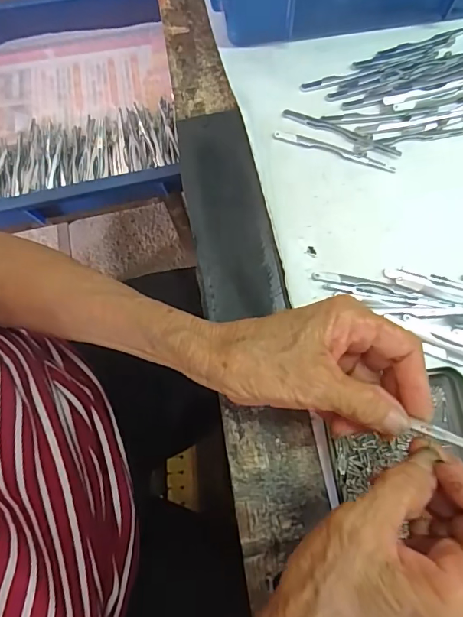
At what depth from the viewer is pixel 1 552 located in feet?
0.797

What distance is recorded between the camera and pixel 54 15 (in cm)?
55.7

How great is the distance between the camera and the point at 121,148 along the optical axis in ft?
1.725

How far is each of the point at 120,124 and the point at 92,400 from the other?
0.339m

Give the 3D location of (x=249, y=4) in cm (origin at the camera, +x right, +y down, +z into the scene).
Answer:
(1.5, -24.2, 31.1)

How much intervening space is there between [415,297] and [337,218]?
0.268ft

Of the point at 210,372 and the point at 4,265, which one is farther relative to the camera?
the point at 4,265

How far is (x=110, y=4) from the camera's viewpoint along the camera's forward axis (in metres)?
0.544

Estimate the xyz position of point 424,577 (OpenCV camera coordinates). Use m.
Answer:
(0.078, 0.102, 0.187)

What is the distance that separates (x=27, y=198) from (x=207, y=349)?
1.128 feet

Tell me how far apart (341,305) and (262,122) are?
194 mm

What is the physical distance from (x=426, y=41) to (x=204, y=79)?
0.672ft

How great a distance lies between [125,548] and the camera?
13.27 inches

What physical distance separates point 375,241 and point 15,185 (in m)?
0.444

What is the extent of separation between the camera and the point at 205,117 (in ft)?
1.135

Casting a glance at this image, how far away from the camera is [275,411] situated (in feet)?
0.997

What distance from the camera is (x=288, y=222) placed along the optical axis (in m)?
0.324

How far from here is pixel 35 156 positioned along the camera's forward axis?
21.07 inches

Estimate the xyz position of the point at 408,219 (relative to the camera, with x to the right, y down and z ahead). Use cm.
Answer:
(13.8, -7.3, 32.3)
